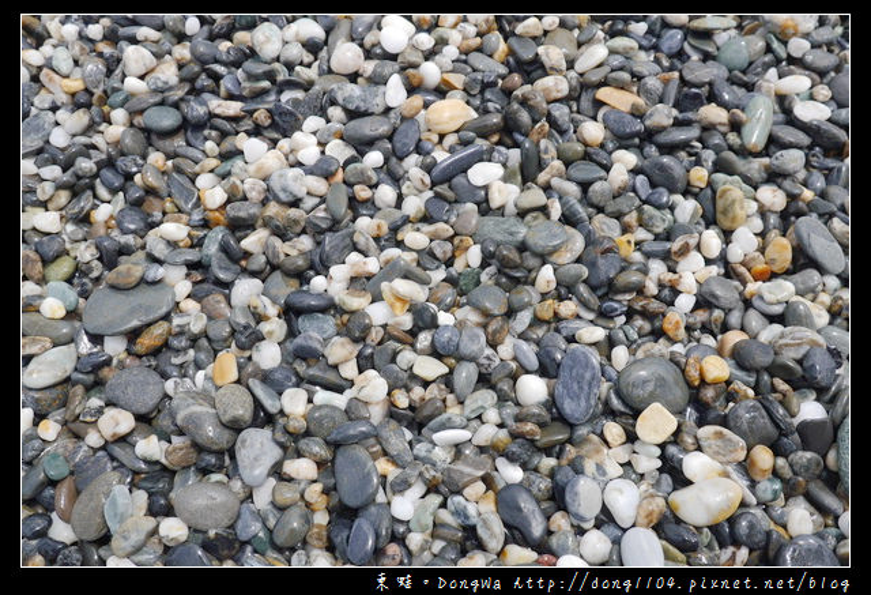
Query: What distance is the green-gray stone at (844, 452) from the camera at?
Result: That's 48 centimeters.
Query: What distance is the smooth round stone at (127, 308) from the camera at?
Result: That's 53 centimeters.
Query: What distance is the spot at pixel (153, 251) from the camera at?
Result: That's 55 centimeters.
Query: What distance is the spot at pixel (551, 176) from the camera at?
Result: That's 57 centimeters.
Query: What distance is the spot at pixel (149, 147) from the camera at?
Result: That's 60 centimeters.
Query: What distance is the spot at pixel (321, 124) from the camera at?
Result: That's 60 centimeters.
